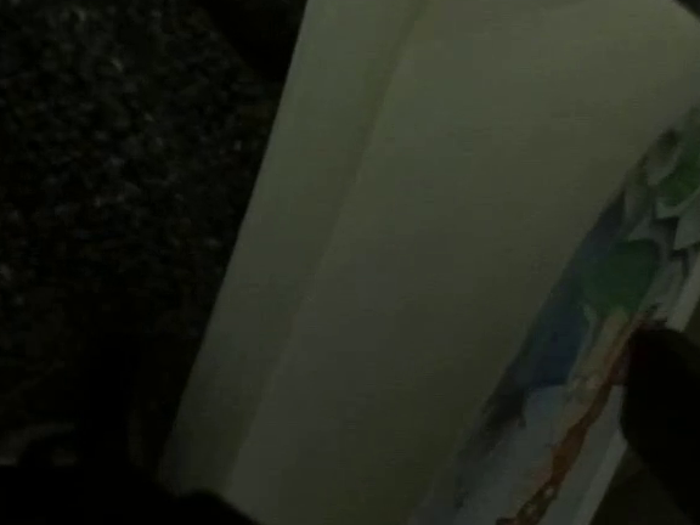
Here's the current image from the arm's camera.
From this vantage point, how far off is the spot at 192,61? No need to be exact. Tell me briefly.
It's 6 inches away.
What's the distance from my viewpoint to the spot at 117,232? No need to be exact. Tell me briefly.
6 inches.
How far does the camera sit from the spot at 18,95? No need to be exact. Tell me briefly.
Roughly 6 inches from the viewpoint.
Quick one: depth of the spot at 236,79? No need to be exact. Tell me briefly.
Close to 7 inches.
